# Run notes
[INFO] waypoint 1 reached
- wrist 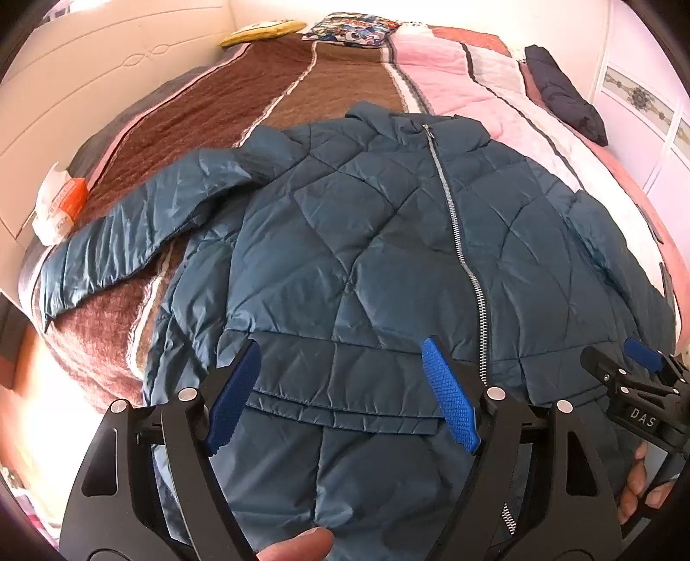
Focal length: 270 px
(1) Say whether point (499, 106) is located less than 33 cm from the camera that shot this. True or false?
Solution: False
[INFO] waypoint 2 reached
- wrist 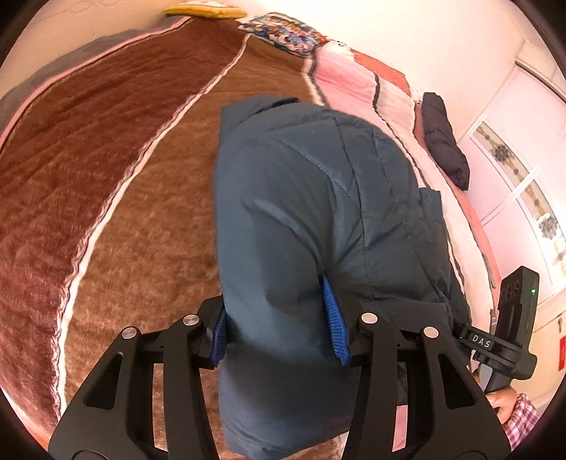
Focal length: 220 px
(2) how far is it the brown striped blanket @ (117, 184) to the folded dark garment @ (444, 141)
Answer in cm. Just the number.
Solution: 129.1
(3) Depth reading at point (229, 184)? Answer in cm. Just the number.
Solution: 13.8
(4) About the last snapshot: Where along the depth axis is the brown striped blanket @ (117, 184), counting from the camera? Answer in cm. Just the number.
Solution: 19.0
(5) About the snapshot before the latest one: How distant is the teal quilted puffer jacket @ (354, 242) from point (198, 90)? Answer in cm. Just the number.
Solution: 65.9
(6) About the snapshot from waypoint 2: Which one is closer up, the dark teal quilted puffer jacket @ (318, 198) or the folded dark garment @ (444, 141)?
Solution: dark teal quilted puffer jacket
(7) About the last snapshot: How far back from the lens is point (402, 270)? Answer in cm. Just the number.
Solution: 12.5
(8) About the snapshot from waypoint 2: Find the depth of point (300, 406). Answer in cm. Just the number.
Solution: 8.3
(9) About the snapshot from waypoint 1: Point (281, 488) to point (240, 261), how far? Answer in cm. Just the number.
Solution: 14.7
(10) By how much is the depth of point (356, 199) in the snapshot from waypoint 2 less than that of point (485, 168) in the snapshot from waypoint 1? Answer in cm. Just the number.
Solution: 14.8
